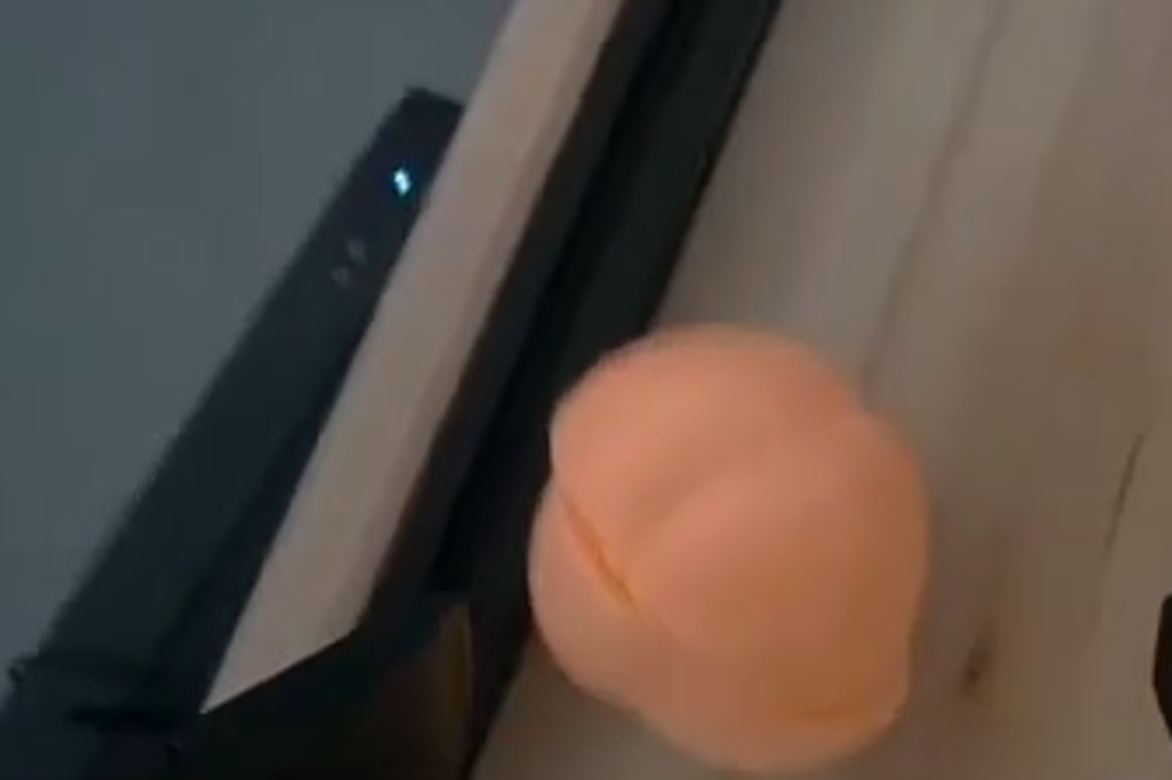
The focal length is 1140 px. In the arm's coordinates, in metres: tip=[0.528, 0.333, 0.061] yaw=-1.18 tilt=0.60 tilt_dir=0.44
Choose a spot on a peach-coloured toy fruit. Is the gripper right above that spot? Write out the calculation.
Peach-coloured toy fruit: pixel (729, 533)
Spot straight below the gripper: (814, 669)
Error right in the image ~ -0.009 m
Error up in the image ~ 0.015 m
Image right, in the arm's axes = (cos(yaw), sin(yaw)) = (cos(-1.18), sin(-1.18)) = (0.381, -0.925)
Image up, in the arm's axes = (-sin(yaw), cos(yaw)) = (0.925, 0.381)
Move = error right * image right + error up * image up = -0.009 * (0.381, -0.925) + 0.015 * (0.925, 0.381) = (0.010, 0.014) m
Target = tip + move = (0.528, 0.333) + (0.010, 0.014) = (0.538, 0.347) m
Length of the move = sqrt(0.010**2 + 0.014**2) = 0.017 m
Lined up (within 0.02 m)? 0.017 < 0.02, so yes
